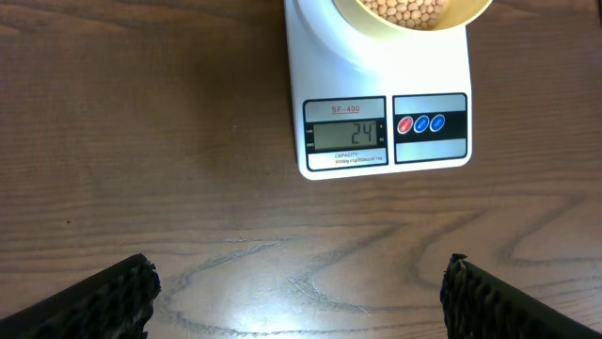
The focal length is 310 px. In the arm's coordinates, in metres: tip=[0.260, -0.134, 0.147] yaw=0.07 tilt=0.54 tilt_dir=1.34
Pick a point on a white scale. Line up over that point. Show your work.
White scale: at (383, 94)
Where the gripper would land: (268, 222)
Gap right in the picture ~ 0.087 m
Gap up in the picture ~ 0.102 m
Picture right, in the arm's axes = (cos(yaw), sin(yaw)) = (cos(0.07), sin(0.07)) = (0.998, 0.070)
Picture up, in the arm's axes = (-sin(yaw), cos(yaw)) = (-0.070, 0.998)
Move = gap right * picture right + gap up * picture up = 0.087 * (0.998, 0.070) + 0.102 * (-0.070, 0.998) = (0.080, 0.108) m
Goal = tip + move = (0.260, -0.134) + (0.080, 0.108) = (0.340, -0.026) m
Distance to move = sqrt(0.080**2 + 0.108**2) = 0.134 m
Lined up before moving (within 0.02 m)? 0.134 >= 0.02, so no
